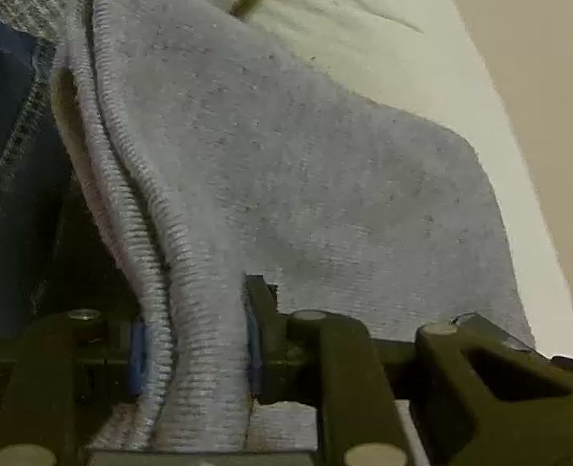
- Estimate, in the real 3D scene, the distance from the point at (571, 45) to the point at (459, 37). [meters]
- Approximately 0.136 m.
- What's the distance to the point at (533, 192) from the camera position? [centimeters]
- That's 57.3 cm.
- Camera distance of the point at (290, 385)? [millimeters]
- It's 103 mm away.
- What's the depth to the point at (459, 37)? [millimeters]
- It's roughly 576 mm from the lens.
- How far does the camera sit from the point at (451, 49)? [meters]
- It's 0.552 m away.
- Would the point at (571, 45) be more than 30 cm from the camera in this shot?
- yes
